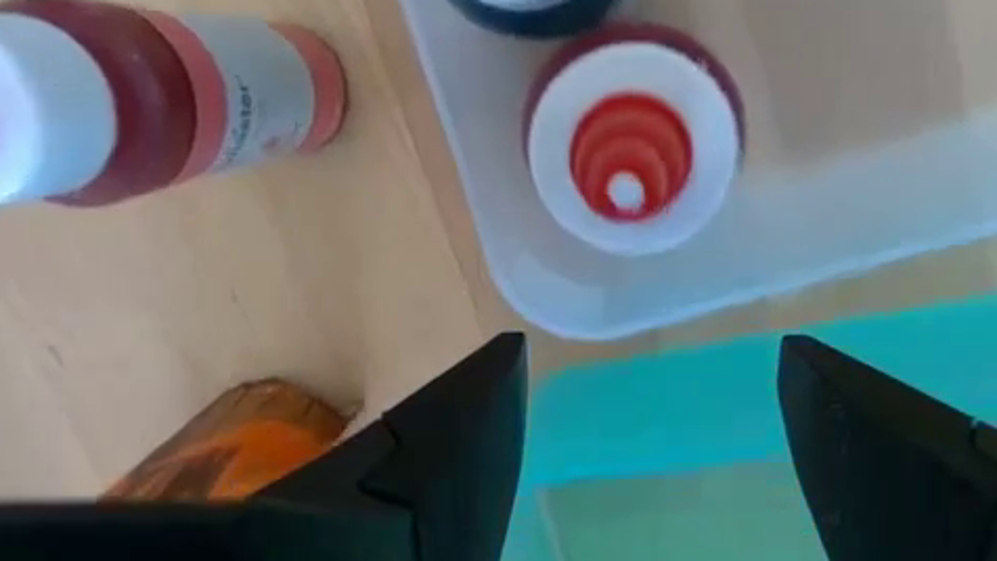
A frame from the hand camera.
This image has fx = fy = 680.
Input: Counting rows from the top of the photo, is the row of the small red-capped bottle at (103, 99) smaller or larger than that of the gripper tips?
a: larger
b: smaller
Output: b
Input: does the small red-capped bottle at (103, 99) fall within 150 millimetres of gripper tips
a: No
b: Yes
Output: b
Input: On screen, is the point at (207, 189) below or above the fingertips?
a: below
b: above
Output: b
